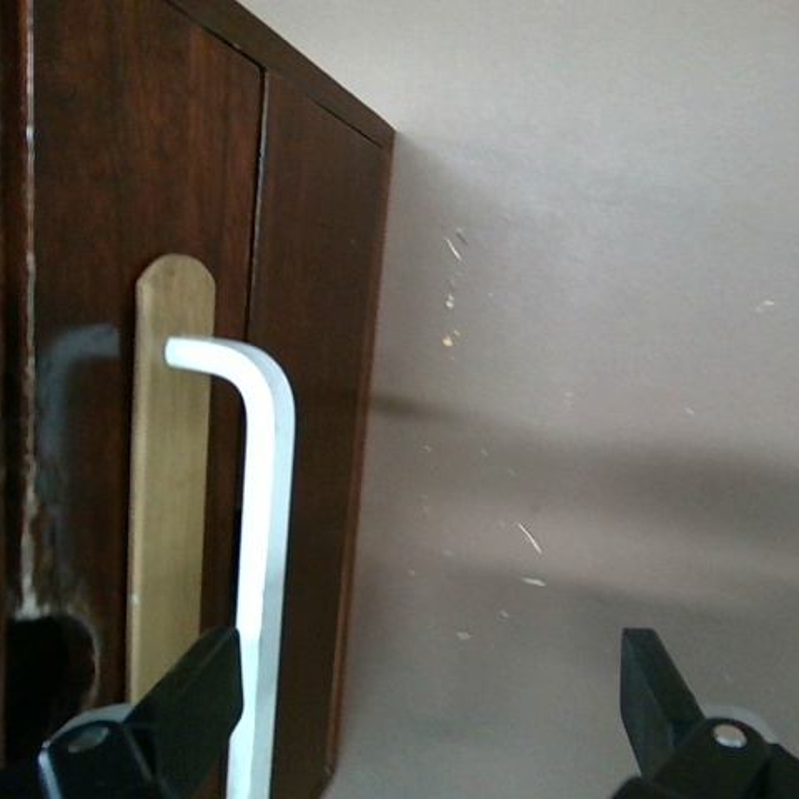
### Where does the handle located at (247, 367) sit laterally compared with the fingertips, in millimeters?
45 millimeters to the left

